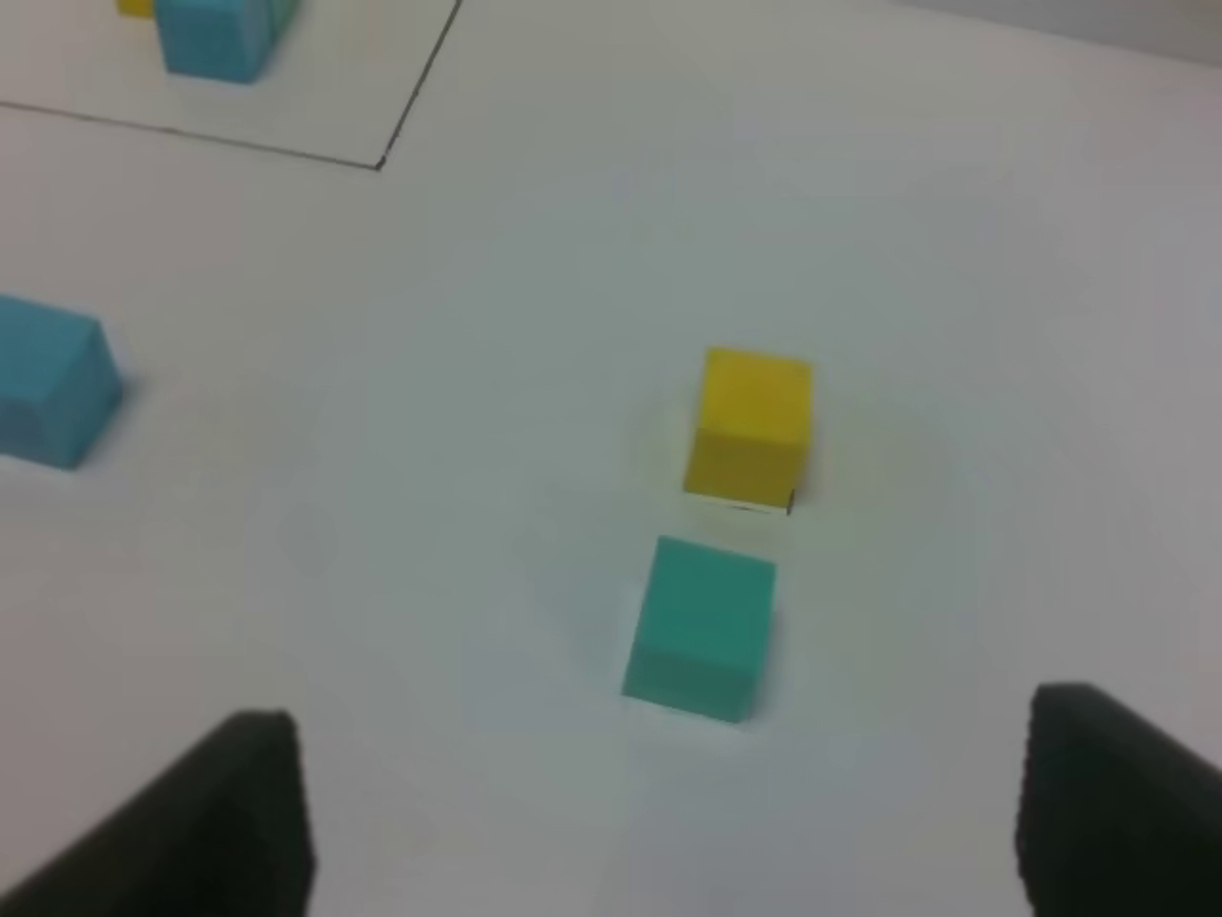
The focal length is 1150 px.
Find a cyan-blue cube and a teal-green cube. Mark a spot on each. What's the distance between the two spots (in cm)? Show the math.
Cyan-blue cube: at (48, 381), depth ≈ 38.6 cm
Teal-green cube: at (701, 625), depth ≈ 35.7 cm
Difference across the image ≈ 22.9 cm
Depth difference = 38.6 − 35.7 = 2.9 cm
Distance = √(difference across the image² + depth difference²) = √(22.9² + 2.9²) = 23.1 cm
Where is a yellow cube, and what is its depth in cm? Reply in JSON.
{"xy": [751, 423], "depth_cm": 40.8}
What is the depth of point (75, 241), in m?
0.49
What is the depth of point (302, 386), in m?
0.45
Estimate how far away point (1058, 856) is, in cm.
11.0
